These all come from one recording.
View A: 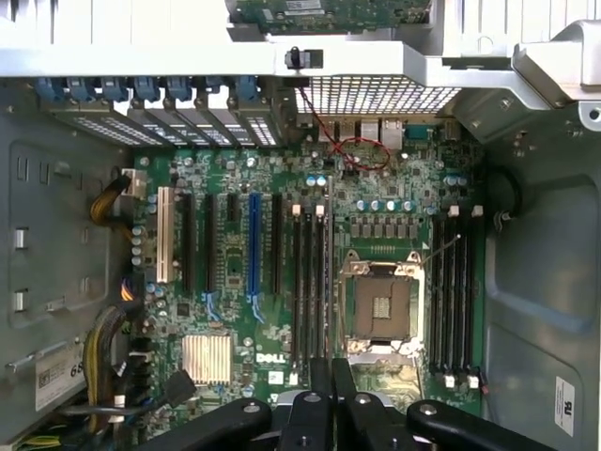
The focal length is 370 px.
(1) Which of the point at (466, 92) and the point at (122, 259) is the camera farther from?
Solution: The point at (122, 259)
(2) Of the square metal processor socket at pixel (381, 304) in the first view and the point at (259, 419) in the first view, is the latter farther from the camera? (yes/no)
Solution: No
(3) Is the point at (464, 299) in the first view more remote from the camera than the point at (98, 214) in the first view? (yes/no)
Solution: Yes
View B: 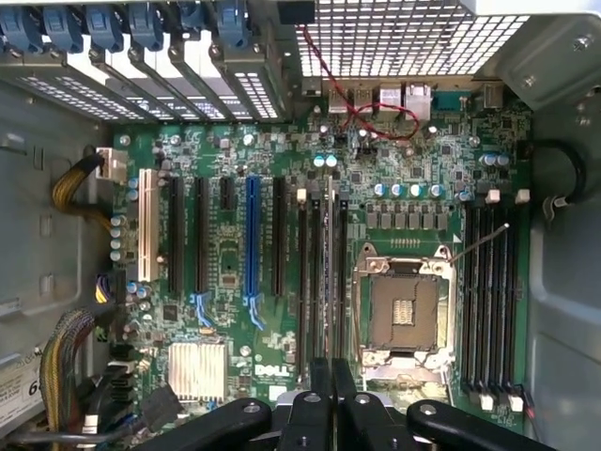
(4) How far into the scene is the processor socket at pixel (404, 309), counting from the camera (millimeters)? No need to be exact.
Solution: Approximately 281 mm
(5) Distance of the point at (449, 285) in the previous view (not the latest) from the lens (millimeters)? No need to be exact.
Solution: Approximately 331 mm
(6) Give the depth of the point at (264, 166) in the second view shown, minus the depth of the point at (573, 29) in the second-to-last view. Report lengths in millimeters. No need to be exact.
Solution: 100 mm
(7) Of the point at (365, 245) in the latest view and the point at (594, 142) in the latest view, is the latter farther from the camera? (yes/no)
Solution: No
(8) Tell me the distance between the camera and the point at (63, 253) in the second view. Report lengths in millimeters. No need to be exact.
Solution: Approximately 254 mm
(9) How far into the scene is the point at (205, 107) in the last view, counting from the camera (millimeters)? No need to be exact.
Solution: Approximately 256 mm
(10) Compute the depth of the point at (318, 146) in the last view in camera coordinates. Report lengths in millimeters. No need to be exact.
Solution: Approximately 285 mm
